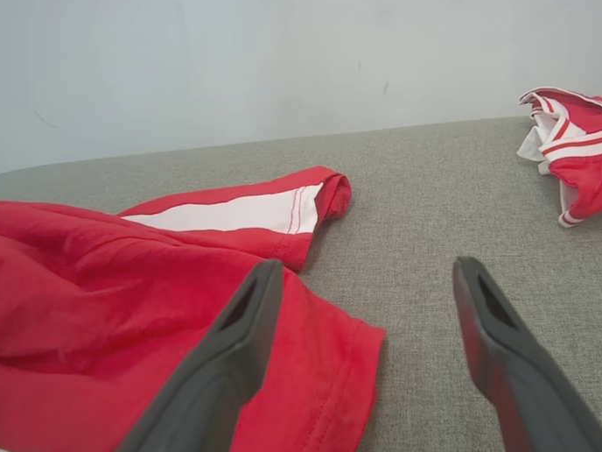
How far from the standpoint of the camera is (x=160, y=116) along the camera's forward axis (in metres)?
0.67

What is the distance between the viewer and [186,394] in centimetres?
7.3

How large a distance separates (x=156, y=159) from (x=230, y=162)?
0.10m

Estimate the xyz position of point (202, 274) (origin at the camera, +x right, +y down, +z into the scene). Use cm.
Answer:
(-5.2, 2.6, 24.6)

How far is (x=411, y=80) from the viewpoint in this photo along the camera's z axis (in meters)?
0.54

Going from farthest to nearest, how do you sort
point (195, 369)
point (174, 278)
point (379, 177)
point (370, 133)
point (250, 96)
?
1. point (250, 96)
2. point (370, 133)
3. point (379, 177)
4. point (174, 278)
5. point (195, 369)

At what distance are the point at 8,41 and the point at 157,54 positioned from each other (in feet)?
0.75

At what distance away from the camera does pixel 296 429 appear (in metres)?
0.16

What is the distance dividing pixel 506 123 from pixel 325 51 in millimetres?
265

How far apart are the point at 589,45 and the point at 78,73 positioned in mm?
687

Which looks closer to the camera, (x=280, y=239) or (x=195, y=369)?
(x=195, y=369)

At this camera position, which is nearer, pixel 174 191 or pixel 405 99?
pixel 174 191

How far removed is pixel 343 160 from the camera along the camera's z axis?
14.90 inches

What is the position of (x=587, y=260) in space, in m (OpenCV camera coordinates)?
(0.155, 0.019, 0.212)

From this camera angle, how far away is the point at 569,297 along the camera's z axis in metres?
0.20

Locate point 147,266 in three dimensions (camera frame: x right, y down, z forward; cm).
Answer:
(-8.3, 2.2, 25.6)

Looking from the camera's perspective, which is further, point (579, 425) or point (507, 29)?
point (507, 29)

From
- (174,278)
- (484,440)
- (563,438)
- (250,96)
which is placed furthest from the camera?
(250,96)

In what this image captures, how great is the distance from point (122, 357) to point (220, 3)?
1.547 feet

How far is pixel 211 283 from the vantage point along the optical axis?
0.803 ft

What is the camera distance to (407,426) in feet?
0.58

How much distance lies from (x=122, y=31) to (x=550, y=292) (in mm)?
622

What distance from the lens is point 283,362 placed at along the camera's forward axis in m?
0.18
